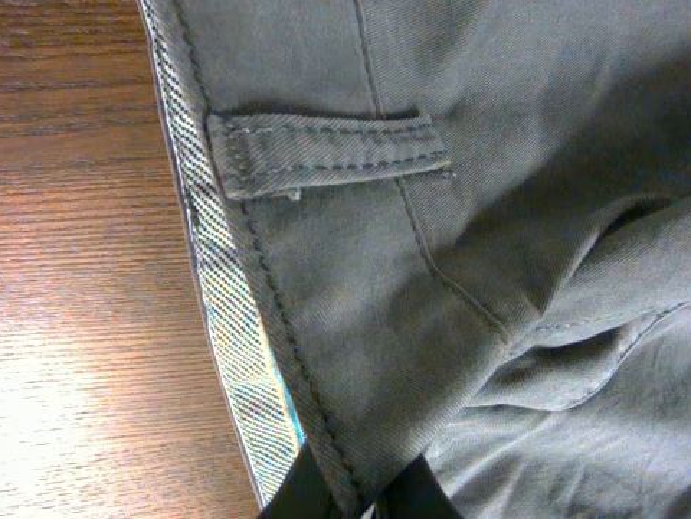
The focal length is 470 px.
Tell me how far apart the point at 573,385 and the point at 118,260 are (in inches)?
6.76

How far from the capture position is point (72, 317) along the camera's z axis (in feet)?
0.503

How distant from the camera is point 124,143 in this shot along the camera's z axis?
0.137 m

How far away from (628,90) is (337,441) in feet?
0.477

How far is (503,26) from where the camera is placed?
13.4cm

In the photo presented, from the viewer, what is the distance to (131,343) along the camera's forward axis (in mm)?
159

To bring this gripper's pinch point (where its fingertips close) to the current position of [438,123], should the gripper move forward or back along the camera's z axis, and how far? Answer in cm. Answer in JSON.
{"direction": "forward", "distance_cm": 4.5}

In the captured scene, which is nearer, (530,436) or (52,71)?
(52,71)

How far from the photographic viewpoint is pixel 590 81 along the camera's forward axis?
14.4 centimetres

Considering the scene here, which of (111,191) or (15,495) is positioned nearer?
(111,191)

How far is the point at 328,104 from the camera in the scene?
0.418ft

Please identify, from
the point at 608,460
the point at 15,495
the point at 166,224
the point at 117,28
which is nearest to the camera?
the point at 117,28

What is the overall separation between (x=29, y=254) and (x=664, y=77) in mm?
209

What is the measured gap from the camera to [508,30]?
0.135m

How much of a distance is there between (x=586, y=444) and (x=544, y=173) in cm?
12.5

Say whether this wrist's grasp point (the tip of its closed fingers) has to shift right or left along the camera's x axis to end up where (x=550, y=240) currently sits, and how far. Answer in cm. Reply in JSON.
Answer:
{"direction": "right", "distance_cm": 6.5}

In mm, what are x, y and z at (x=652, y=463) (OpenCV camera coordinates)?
(142, 94, 207)

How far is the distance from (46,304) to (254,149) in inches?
3.60

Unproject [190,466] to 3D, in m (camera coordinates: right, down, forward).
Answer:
(-0.059, 0.079, 0.180)

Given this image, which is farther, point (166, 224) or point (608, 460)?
point (608, 460)

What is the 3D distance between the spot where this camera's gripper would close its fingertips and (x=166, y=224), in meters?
0.090

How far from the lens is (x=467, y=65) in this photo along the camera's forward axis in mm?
136

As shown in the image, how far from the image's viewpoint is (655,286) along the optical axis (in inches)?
6.39

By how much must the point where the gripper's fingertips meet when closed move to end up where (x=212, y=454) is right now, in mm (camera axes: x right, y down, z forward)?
(-54, 40, 84)

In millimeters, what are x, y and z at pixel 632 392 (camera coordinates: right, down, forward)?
(122, 57, 192)

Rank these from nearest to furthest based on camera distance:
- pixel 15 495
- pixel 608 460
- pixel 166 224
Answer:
pixel 166 224 → pixel 15 495 → pixel 608 460

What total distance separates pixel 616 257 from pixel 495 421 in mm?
79
